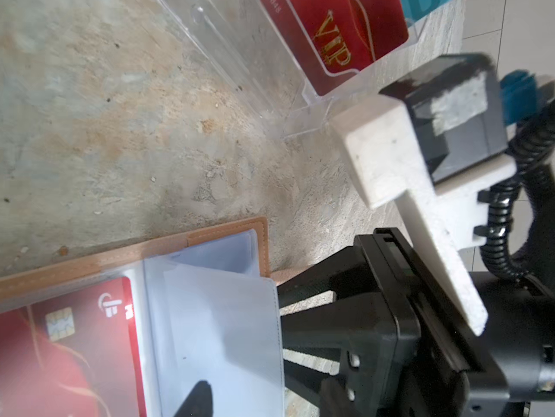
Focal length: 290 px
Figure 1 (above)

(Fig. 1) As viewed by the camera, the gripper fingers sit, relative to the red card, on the right.
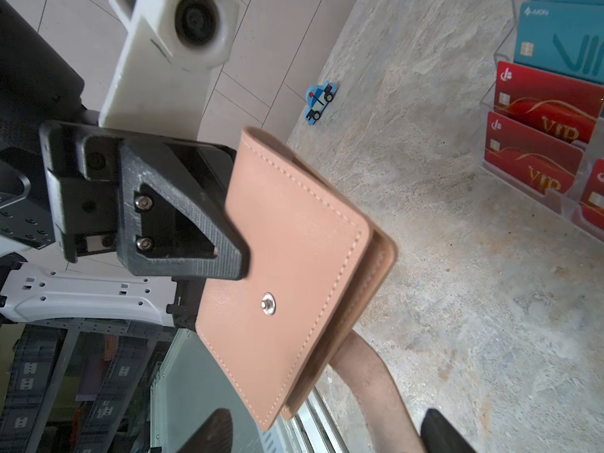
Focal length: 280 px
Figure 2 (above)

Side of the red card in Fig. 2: right.
